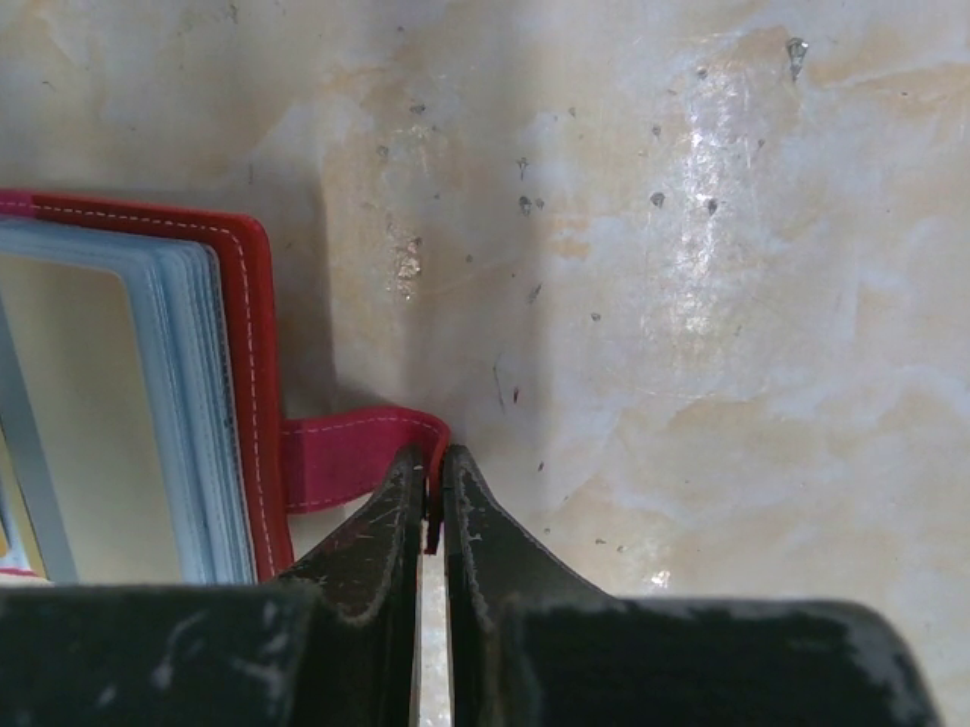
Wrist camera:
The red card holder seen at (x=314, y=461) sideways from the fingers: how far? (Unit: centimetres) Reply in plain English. To line the gripper up with the red card holder, it needs to move 3 centimeters to the left.
